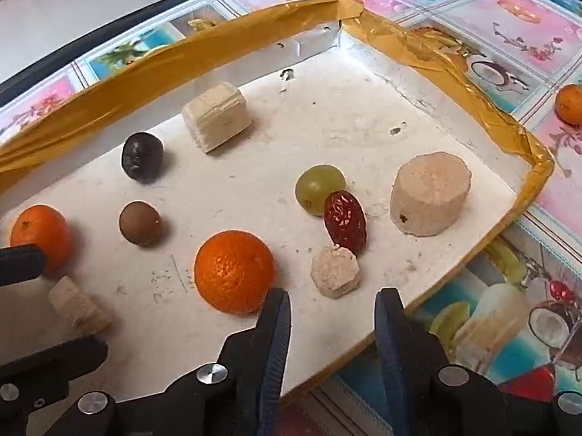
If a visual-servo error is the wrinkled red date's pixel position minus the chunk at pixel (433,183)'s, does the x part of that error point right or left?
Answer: left
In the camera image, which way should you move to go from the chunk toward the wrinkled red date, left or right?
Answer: left
